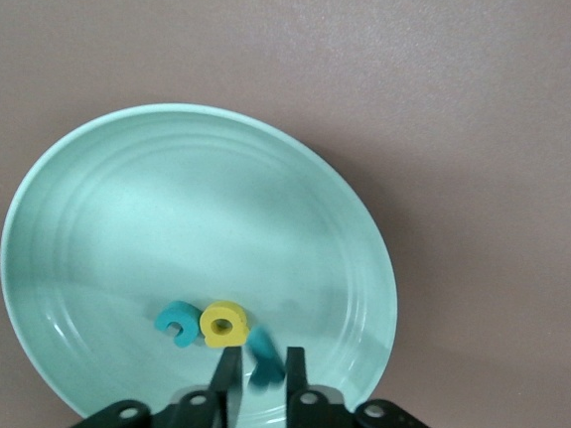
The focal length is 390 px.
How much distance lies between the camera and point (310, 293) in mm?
204

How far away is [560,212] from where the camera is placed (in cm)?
18.5

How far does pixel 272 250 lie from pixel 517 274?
0.417 ft

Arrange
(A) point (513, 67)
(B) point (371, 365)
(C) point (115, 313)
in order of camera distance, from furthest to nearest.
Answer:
(C) point (115, 313) → (B) point (371, 365) → (A) point (513, 67)

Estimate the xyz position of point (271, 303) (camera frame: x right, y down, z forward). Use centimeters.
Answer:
(-0.8, 4.9, 20.9)

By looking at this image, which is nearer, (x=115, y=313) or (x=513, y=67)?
(x=513, y=67)

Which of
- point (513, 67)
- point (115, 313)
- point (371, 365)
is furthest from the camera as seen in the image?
point (115, 313)

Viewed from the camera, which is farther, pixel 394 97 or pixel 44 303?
pixel 44 303

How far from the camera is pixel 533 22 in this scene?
16.3cm

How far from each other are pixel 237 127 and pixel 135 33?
69 millimetres

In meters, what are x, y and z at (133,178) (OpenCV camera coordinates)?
(-0.077, -0.018, 0.195)

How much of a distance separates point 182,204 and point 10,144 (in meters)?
0.097

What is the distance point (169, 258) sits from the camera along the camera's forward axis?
0.207m

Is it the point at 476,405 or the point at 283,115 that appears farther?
the point at 476,405

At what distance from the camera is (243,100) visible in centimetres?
18.4

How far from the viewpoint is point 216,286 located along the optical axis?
0.209m

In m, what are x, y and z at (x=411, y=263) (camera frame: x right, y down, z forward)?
(0.066, 0.026, 0.200)

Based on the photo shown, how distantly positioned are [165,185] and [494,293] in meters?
0.180

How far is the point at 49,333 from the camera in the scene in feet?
0.692

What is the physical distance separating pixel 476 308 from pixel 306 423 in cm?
14.0

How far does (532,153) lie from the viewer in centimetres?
17.8

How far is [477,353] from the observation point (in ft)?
0.691

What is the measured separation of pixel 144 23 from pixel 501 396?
274 millimetres
